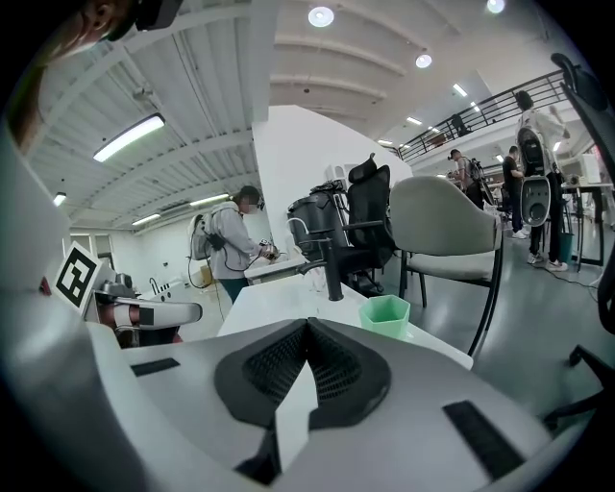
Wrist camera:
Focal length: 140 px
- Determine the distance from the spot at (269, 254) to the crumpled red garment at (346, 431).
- I can't spot any crumpled red garment.
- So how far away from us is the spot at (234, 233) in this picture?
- 3.3 feet
